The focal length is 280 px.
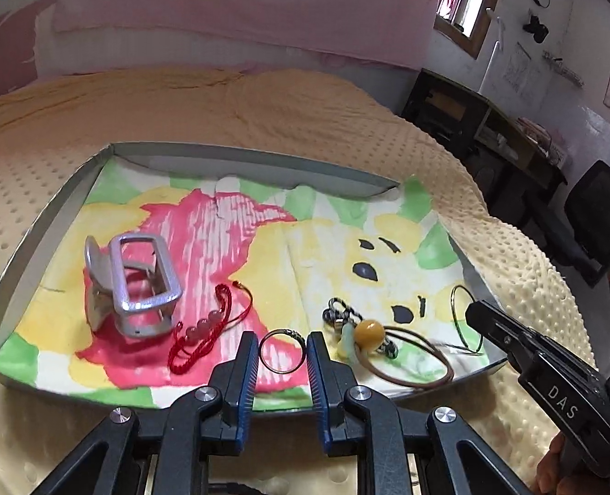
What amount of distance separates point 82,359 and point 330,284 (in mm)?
169

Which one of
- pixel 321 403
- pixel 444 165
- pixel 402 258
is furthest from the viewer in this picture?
pixel 444 165

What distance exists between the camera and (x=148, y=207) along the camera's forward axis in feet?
0.70

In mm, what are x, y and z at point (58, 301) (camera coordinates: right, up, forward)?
(-153, -31, 124)

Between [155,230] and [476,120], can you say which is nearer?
[155,230]

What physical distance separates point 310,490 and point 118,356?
0.12 meters

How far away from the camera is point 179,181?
0.26 metres

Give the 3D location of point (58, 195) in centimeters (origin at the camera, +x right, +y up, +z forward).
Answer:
(-18.7, 4.5, 15.3)

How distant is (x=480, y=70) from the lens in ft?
3.25

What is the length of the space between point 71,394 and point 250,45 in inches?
39.17

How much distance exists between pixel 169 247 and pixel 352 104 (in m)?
0.60

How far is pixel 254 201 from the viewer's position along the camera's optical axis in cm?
25.8

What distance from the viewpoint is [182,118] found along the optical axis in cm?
51.2

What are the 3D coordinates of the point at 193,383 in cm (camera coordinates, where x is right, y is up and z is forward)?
(-5.3, -6.4, 11.6)

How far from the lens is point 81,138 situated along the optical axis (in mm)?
344

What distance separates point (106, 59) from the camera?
0.59m

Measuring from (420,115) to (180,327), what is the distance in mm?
1173

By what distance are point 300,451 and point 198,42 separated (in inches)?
39.69

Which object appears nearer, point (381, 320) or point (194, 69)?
point (381, 320)

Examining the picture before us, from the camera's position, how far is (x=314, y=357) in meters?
0.10

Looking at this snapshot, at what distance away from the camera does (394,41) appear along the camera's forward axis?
2.661 feet

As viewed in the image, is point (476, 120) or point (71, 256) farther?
point (476, 120)

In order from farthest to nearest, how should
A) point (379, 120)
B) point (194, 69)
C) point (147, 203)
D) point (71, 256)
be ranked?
point (194, 69), point (379, 120), point (147, 203), point (71, 256)
